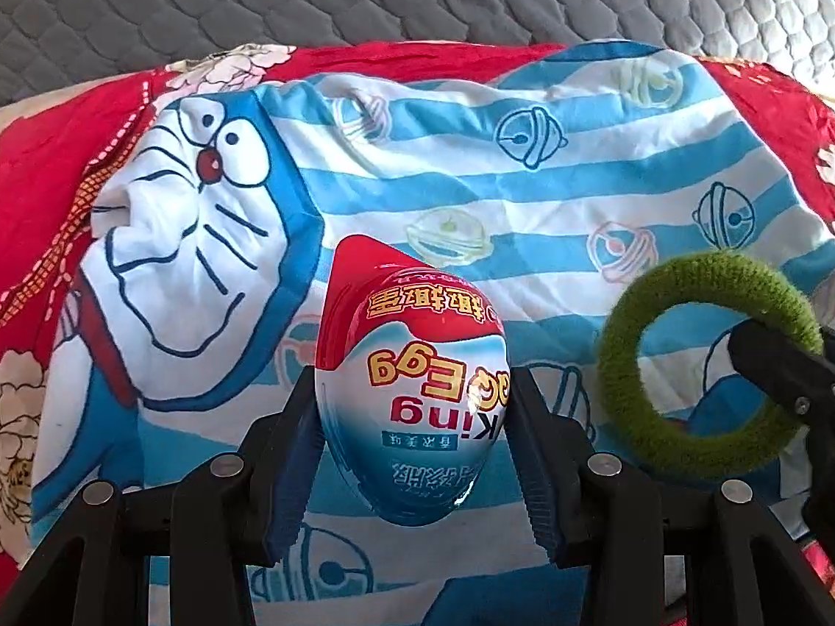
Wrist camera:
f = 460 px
1. For the egg at <413, 368>, is its width over 60 millimeters? True or false?
false
2. As seen in the photo, which lies farther from the camera: the cartoon cloth at <547, 182> or the egg at <413, 368>?
cartoon cloth
